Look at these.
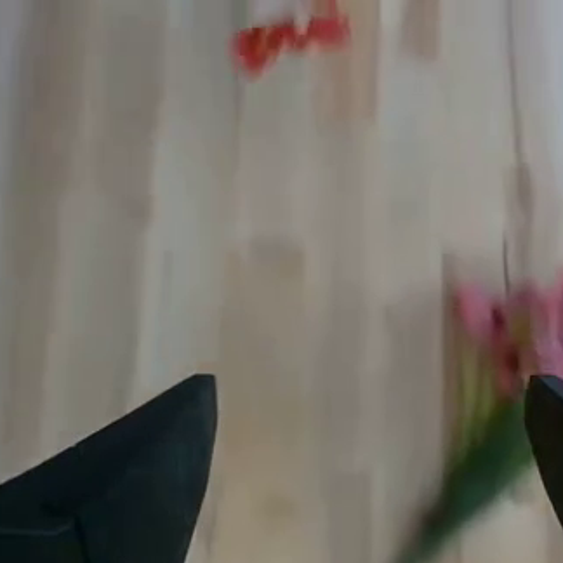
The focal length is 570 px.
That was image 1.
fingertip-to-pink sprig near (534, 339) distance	20 cm.
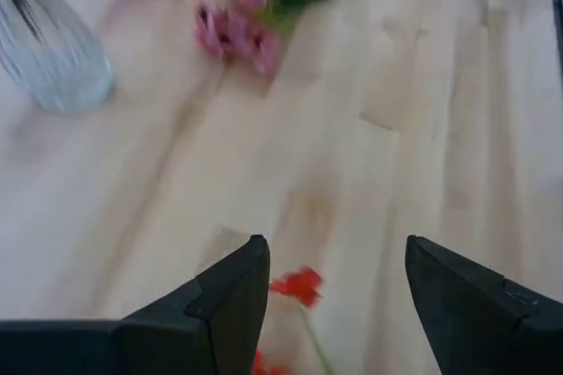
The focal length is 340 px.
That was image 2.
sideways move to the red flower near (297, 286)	Left 2 cm.
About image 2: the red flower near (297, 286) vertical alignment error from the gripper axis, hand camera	Down 10 cm.
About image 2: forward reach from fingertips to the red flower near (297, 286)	11 cm.
